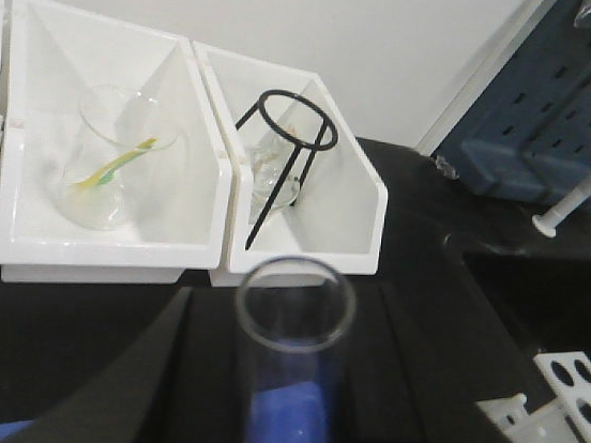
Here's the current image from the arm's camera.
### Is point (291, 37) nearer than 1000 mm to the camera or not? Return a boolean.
true

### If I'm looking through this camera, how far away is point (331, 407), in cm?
about 8.5 cm

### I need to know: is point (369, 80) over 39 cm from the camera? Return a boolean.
true

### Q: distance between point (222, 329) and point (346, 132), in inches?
about 18.0 in

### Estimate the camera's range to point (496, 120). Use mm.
about 823 mm

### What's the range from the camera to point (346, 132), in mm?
about 532 mm

